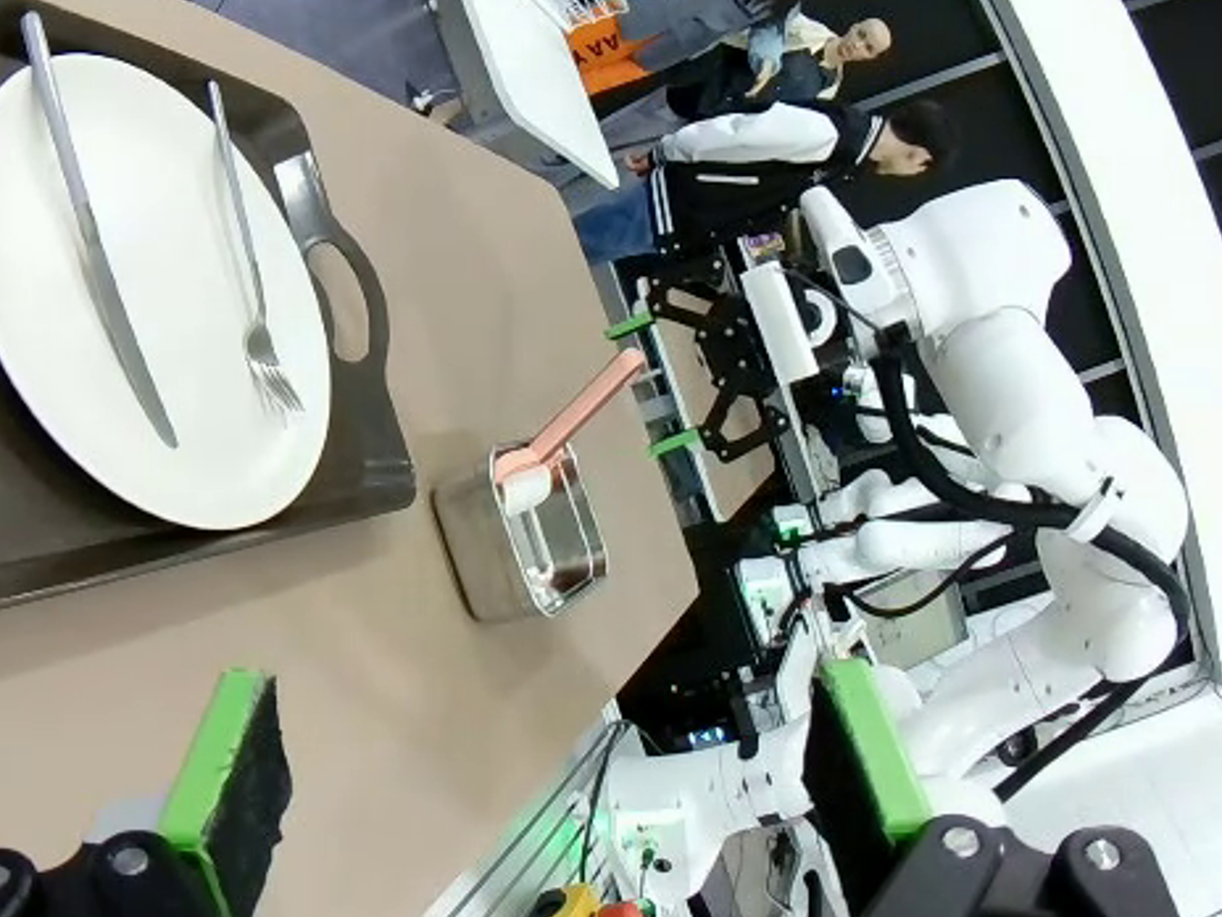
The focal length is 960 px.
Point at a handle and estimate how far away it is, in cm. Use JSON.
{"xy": [628, 362], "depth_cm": 69.1}
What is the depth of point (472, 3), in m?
1.302
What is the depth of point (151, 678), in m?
0.384
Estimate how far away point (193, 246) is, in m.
0.488
